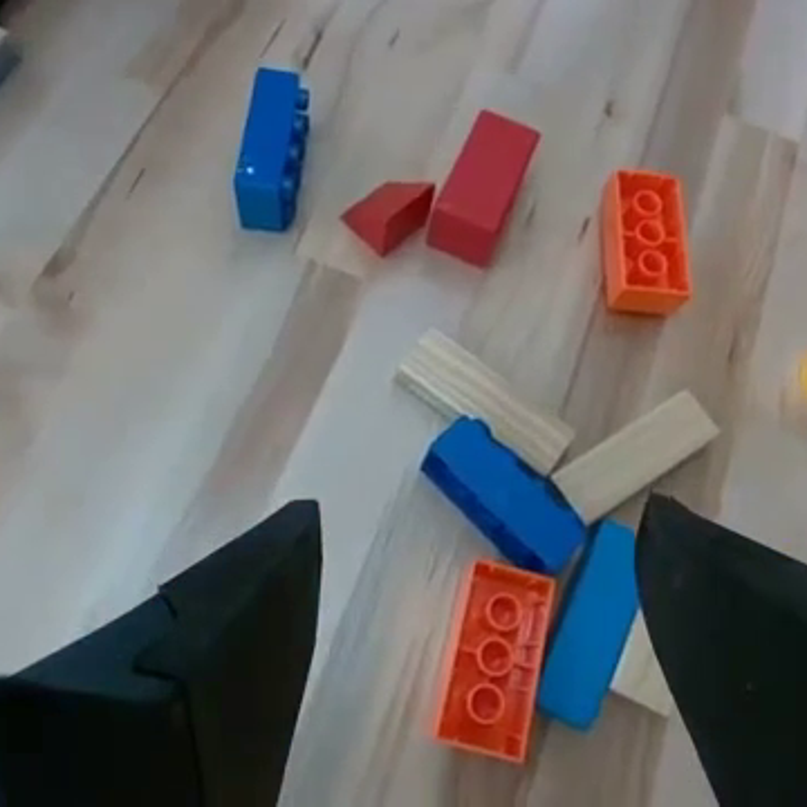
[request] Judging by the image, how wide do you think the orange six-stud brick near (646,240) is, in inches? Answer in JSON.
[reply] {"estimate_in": 1.5}
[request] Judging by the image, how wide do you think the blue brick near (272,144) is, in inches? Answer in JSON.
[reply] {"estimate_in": 1.0}
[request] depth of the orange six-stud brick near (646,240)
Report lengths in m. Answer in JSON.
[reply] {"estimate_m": 0.338}
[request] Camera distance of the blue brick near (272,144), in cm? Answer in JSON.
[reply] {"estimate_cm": 30.9}
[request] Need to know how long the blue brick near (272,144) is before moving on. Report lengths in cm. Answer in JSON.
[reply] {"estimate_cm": 7.3}
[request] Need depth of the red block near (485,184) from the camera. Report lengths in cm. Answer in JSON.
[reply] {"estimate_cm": 31.8}
